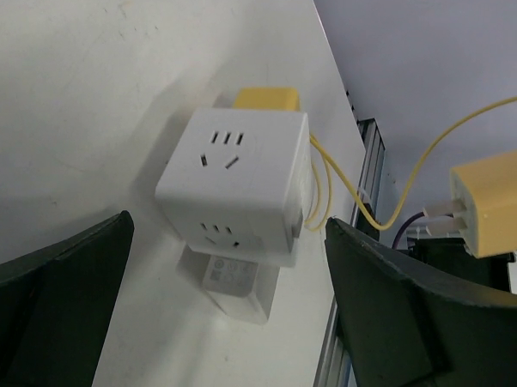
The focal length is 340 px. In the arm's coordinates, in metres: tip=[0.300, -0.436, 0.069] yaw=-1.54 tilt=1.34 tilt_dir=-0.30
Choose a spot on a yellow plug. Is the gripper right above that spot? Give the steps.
Yellow plug: at (483, 184)
Going straight down, the gripper lands at: (227, 223)
Offset right in the picture ~ 0.040 m
Offset up in the picture ~ 0.013 m
Picture right, in the arm's axes = (cos(yaw), sin(yaw)) = (cos(-1.54), sin(-1.54)) = (0.031, -1.000)
Picture up, in the arm's axes = (-sin(yaw), cos(yaw)) = (1.000, 0.031)
Move = offset right * picture right + offset up * picture up = 0.040 * (0.031, -1.000) + 0.013 * (1.000, 0.031) = (0.014, -0.040) m
Target = tip + move = (0.300, -0.436) + (0.014, -0.040) = (0.314, -0.476) m
Distance to move = sqrt(0.014**2 + (-0.040)**2) = 0.042 m
Lined up (within 0.02 m)? 0.042 >= 0.02, so no
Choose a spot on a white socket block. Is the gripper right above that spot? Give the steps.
White socket block: at (234, 191)
Going straight down, the gripper lands at: (227, 223)
Offset right in the picture ~ -0.009 m, ignoring height (the point only appears right of the landing spot because of the viewpoint)
Offset up in the picture ~ 0.011 m
Picture right, in the arm's axes = (cos(yaw), sin(yaw)) = (cos(-1.54), sin(-1.54)) = (0.031, -1.000)
Picture up, in the arm's axes = (-sin(yaw), cos(yaw)) = (1.000, 0.031)
Move = offset right * picture right + offset up * picture up = -0.009 * (0.031, -1.000) + 0.011 * (1.000, 0.031) = (0.011, 0.009) m
Target = tip + move = (0.300, -0.436) + (0.011, 0.009) = (0.311, -0.427) m
Distance to move = sqrt(0.011**2 + 0.009**2) = 0.014 m
Lined up (within 0.02 m)? 0.014 < 0.02, so yes
